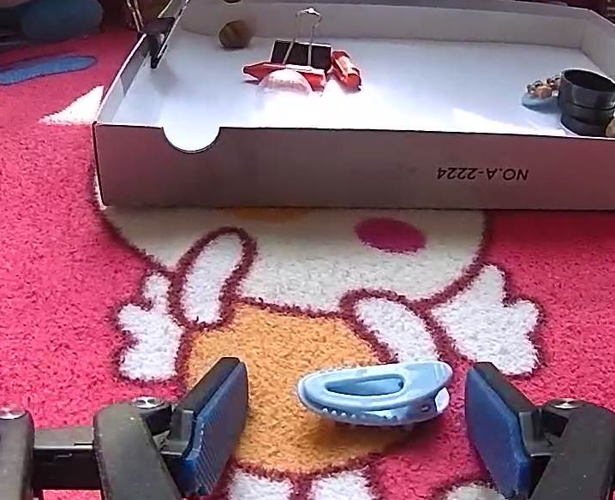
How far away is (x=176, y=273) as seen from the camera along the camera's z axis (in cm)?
21.1

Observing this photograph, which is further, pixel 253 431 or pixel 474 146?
pixel 474 146

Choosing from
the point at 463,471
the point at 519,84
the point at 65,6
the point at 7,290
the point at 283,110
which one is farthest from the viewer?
the point at 65,6

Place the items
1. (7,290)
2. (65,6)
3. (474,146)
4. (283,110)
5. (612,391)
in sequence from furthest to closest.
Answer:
(65,6) → (283,110) → (474,146) → (7,290) → (612,391)

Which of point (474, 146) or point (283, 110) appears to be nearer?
point (474, 146)

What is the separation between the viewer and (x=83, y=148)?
0.281 m

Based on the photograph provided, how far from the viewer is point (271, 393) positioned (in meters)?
0.171

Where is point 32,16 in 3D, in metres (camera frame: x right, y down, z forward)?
(-0.206, -0.168, 0.418)

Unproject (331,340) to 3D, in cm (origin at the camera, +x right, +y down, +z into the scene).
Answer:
(0.7, 2.7, 18.8)

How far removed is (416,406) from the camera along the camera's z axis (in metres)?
0.152

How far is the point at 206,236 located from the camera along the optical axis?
22.8 cm

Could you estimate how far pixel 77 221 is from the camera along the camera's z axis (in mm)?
237

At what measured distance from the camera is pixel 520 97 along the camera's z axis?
0.349 metres

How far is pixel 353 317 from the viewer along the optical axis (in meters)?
0.197

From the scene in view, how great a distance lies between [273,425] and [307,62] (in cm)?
23.8

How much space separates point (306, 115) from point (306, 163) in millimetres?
86

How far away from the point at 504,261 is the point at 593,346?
0.049m

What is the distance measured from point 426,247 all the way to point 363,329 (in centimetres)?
5.0

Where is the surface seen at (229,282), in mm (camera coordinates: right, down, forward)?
(-25, 10, 208)

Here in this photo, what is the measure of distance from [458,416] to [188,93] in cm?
23.0

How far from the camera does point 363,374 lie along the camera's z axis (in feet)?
0.514

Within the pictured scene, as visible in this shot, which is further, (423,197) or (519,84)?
(519,84)
